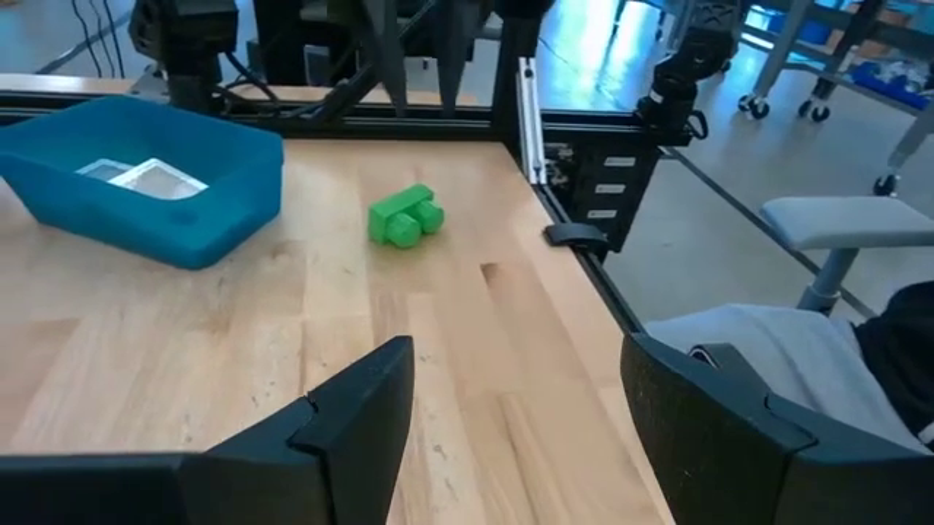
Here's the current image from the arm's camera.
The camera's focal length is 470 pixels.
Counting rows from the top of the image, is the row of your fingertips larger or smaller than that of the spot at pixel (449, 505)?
The row number is smaller for the fingertips.

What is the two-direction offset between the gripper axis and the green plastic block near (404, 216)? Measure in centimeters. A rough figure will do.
Move the gripper 7 cm to the left and 4 cm down.

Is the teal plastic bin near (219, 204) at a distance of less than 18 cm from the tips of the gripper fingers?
Nope.

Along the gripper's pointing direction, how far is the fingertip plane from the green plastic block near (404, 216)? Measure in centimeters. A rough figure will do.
29 cm more.

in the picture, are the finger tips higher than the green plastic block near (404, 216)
Nope.

